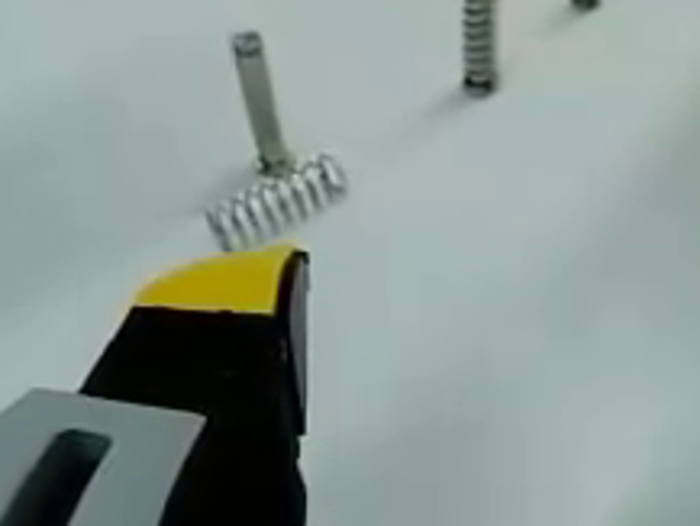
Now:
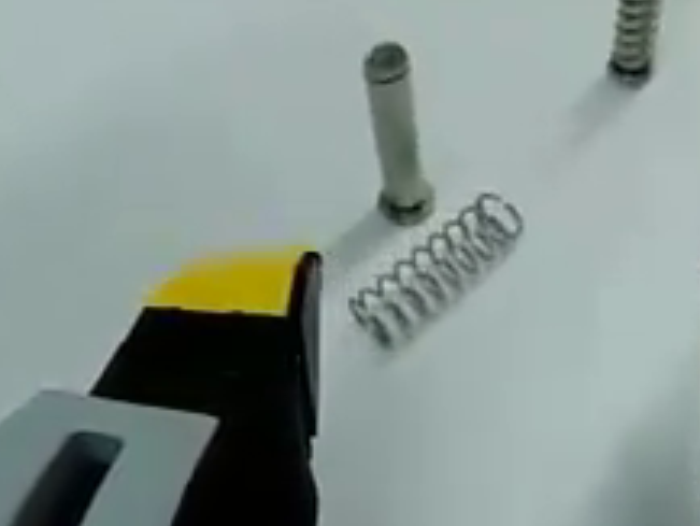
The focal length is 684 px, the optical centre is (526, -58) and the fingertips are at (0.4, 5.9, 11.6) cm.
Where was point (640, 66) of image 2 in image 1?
[485, 79]
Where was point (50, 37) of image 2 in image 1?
[56, 29]
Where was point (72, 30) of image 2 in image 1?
[74, 25]
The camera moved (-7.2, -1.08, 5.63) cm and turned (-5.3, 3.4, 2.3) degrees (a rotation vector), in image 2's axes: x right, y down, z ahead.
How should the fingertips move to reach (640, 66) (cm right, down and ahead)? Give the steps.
In image 1: (485, 79)
Lens distortion: small
Corrected for the turn = (485, 79) rotated by (5.3, -3.4, -2.3) degrees = (449, 17)
Parallax in x = 449 − 640 = -191 px
Pixels from centre = 449 − 526 = -77 px
Depth = (focal length × move right − pixels from centre × move ahead) ÷ parallax = (684 × (-7.2) − (-77) × 5.63) ÷ (-191) = (-4924.8 − (-433.51)) ÷ (-191) = -4491.29 ÷ (-191) = 23.5 cm
Right of the camera = (x − centre x) × depth ÷ focal length = (640 − 526) × 23.5 ÷ 684 = 3.9 cm
Down from the camera = (y − centre y) × depth ÷ focal length = (66 − (-58)) × 23.5 ÷ 684 = 4.3 cm
Offset = (right, down, depth) − fingertips = (3.9, 4.3, 23.5) − (0.4, 5.9, 11.6) = (3.5, -1.6, 11.9) cm
Between the fingers? no
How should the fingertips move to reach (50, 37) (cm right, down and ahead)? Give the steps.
In image 1: (56, 29)
Lens distortion: too large to triangulate
Depth ≈ 24.9 cm
Right of the camera ≈ -21.2 cm
Down from the camera ≈ 4.2 cm
Offset = (right, down, depth) − fingertips = (-21.2, 4.2, 24.9) − (0.4, 5.9, 11.6) = (-21.6, -1.7, 13.3) cm
Between the fingers? no
